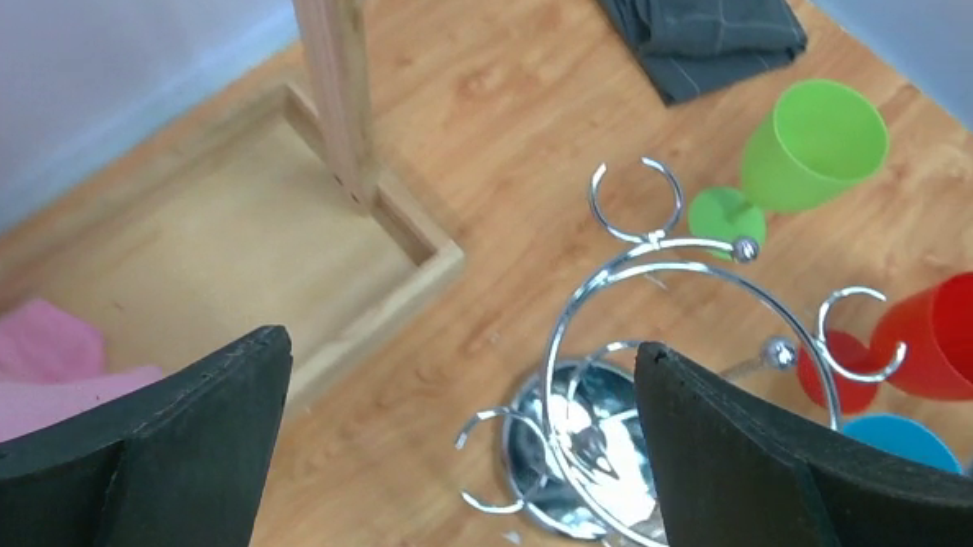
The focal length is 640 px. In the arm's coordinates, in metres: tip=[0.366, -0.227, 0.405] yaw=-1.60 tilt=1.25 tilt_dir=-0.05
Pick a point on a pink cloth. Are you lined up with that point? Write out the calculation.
Pink cloth: pixel (33, 397)
Where the gripper would land if lowered vertically: (429, 467)
Error right in the image ≈ -0.191 m
Error up in the image ≈ 0.010 m
Image right, in the arm's axes = (cos(yaw), sin(yaw)) = (cos(-1.60), sin(-1.60)) = (-0.029, -1.000)
Image up, in the arm's axes = (-sin(yaw), cos(yaw)) = (1.000, -0.029)
Move = error right × image right + error up × image up = -0.191 × (-0.029, -1.000) + 0.010 × (1.000, -0.029) = (0.016, 0.191) m
New position = tip + move = (0.366, -0.227) + (0.016, 0.191) = (0.382, -0.036) m
Length of the move = √(0.016² + 0.191²) = 0.192 m
Lined up (within 0.02 m)? 0.192 ≥ 0.02, so no
